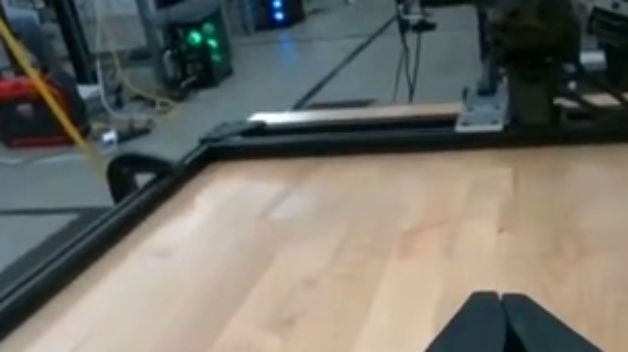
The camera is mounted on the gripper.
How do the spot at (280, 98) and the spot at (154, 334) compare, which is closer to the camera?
The spot at (154, 334).

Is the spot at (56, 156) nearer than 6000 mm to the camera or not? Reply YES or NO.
YES.

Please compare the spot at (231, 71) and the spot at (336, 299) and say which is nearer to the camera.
The spot at (336, 299).

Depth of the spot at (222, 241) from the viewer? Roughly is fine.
About 596 mm.

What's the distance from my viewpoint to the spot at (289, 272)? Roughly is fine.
About 521 mm.

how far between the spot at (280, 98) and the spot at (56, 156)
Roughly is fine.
About 1246 mm.

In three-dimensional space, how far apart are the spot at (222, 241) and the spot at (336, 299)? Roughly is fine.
About 157 mm.

